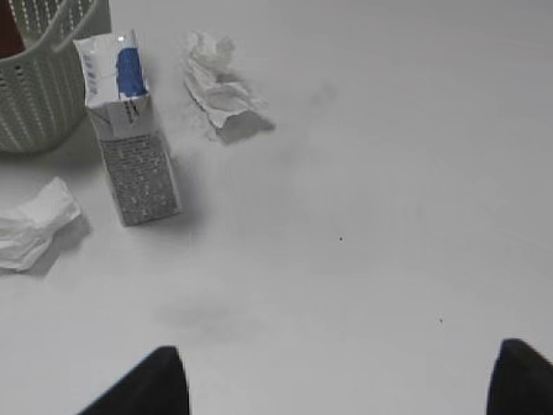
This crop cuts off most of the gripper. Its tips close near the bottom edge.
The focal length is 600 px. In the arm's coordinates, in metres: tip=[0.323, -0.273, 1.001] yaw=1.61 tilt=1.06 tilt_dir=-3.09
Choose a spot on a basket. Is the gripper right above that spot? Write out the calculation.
Basket: pixel (14, 105)
Where the gripper would land: below the image
Error right in the image ≈ -0.212 m
Error up in the image ≈ 0.276 m
Image right, in the arm's axes = (cos(yaw), sin(yaw)) = (cos(1.61), sin(1.61)) = (-0.039, 0.999)
Image up, in the arm's axes = (-sin(yaw), cos(yaw)) = (-0.999, -0.039)
Move = error right × image right + error up × image up = -0.212 × (-0.039, 0.999) + 0.276 × (-0.999, -0.039) = (-0.267, -0.223) m
New position = tip + move = (0.323, -0.273) + (-0.267, -0.223) = (0.056, -0.496) m
Distance to move = √((-0.267)² + (-0.223)²) = 0.348 m
Lined up (within 0.02 m)? 0.348 ≥ 0.02, so no
